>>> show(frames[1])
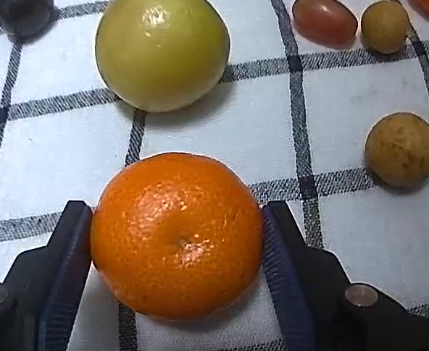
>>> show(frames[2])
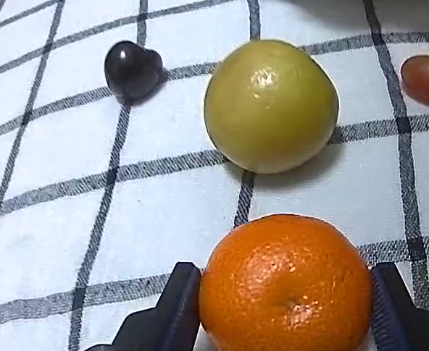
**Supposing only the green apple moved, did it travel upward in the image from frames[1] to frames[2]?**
No.

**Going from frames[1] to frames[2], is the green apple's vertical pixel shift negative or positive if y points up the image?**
Negative.

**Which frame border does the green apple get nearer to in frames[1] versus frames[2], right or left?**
Left.

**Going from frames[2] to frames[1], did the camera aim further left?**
No.

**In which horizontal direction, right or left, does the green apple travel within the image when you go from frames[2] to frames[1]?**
Left.

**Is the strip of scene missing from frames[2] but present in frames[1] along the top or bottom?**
Bottom.

